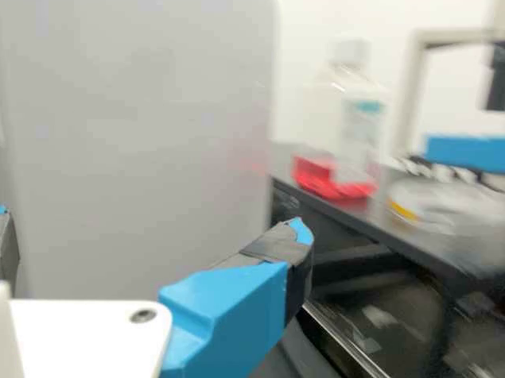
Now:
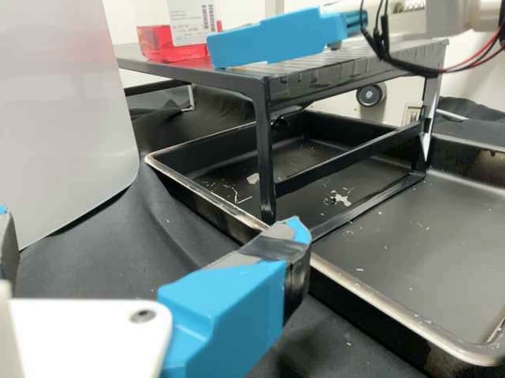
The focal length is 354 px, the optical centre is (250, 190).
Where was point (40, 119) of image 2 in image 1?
[203, 231]
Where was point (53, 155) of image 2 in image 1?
[203, 263]
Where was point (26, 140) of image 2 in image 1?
[188, 250]
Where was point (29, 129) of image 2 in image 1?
[192, 240]
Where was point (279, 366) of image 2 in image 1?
out of view
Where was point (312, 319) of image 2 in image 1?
out of view
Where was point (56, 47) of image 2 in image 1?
[232, 171]
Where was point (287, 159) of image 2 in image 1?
[406, 297]
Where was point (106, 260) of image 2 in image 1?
out of view
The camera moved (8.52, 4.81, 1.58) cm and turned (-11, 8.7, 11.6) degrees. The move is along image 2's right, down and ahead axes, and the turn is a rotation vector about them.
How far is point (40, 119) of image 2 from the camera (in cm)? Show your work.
Match in image 1: (203, 231)
Lens distortion: small
Without the rotation = (203, 231) rotated by (11, -8.7, -11.6) degrees = (150, 178)
Parallax in x = 150 − 40 = 110 px
Pixels from centre = 150 − 250 = -100 px
Depth = (focal length × move right − pixels from centre × move ahead) ÷ parallax = (354 × 8.52 − (-100) × 1.58) ÷ 110 = (3016.08 − (-158)) ÷ 110 = 3174.08 ÷ 110 = 28.9 cm
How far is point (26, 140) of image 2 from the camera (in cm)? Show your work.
Match in image 1: (188, 250)
Lens distortion: small
Without the rotation = (188, 250) rotated by (11, -8.7, -11.6) degrees = (139, 200)
Parallax in x = 139 − 26 = 113 px
Pixels from centre = 139 − 250 = -111 px
Depth = (focal length × move right − pixels from centre × move ahead) ÷ parallax = (354 × 8.52 − (-111) × 1.58) ÷ 113 = (3016.08 − (-175.38)) ÷ 113 = 3191.46 ÷ 113 = 28.2 cm
